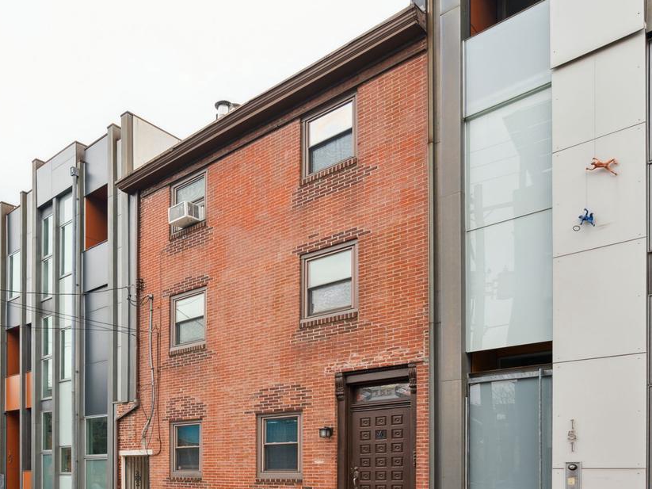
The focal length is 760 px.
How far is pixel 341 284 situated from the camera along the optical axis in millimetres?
13990

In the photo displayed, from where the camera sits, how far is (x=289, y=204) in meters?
15.1

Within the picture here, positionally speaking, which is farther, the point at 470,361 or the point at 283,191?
the point at 283,191

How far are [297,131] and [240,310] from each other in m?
3.83

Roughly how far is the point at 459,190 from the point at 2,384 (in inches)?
706

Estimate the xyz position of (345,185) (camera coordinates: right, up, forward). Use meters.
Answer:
(0.33, 1.08, 14.10)

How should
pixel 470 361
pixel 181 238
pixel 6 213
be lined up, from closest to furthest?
pixel 470 361 → pixel 181 238 → pixel 6 213

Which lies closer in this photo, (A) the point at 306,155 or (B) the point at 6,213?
(A) the point at 306,155

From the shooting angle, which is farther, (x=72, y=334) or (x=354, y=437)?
(x=72, y=334)

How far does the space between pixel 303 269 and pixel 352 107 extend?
316 centimetres

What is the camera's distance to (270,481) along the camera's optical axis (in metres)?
14.3

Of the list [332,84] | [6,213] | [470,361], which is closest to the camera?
[470,361]

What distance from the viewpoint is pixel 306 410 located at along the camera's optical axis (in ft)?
45.8

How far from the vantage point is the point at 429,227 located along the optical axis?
1242 cm

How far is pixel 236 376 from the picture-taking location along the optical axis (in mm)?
15449

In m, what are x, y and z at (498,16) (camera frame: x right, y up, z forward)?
(2.83, 3.79, 13.16)

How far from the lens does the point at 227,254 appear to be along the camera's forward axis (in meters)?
16.3

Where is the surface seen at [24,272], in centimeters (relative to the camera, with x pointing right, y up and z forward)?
(-942, -86, 2294)

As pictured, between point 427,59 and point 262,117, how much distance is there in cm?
413

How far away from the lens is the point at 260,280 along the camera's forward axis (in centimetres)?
1537

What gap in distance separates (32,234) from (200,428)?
10099mm

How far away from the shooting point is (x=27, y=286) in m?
22.7

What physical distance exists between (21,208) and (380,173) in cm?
1463
